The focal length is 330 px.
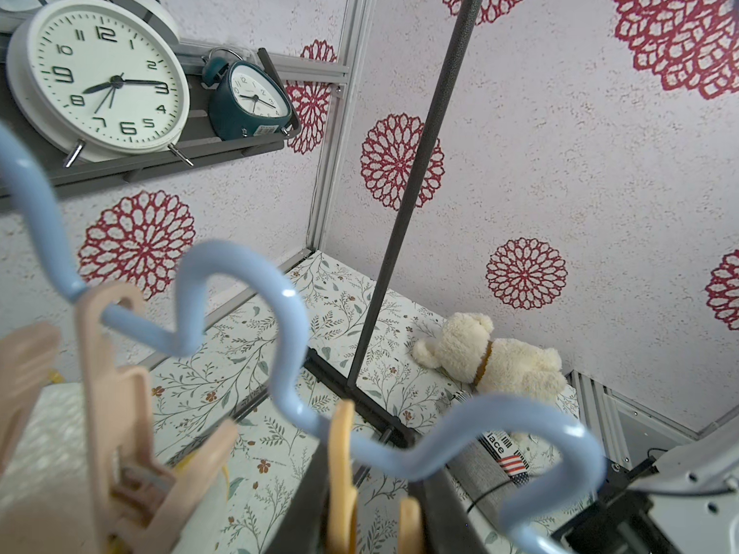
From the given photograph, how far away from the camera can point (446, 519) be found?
0.062 meters

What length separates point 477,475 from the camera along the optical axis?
48.5 cm

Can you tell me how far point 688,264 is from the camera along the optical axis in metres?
0.612

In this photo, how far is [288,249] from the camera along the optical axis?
34.91 inches

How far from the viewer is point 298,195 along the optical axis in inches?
32.37

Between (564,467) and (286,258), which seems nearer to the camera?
(564,467)

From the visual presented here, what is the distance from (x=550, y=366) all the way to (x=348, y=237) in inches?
23.20

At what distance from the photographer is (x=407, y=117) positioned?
2.412 feet

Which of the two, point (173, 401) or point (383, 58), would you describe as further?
point (383, 58)

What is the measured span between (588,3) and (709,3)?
0.165m

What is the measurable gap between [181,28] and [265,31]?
0.504 feet

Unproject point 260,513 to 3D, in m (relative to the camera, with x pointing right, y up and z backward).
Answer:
(-0.132, -0.271, -0.411)

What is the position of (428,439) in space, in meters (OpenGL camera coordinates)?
(0.014, -0.036, -0.077)

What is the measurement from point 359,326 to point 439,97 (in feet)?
1.579

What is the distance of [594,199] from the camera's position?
639 millimetres

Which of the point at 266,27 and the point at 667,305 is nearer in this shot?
the point at 266,27

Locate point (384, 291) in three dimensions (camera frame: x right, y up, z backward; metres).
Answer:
(0.019, -0.018, -0.442)

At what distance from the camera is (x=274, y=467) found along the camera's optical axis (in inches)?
17.84

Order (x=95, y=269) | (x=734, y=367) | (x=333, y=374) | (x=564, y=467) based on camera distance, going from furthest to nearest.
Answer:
(x=734, y=367) → (x=333, y=374) → (x=95, y=269) → (x=564, y=467)

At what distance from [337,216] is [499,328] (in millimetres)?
528

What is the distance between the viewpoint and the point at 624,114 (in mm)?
564

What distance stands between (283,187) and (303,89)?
197 mm

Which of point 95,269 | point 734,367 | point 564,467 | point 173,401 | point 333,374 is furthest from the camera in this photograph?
point 734,367
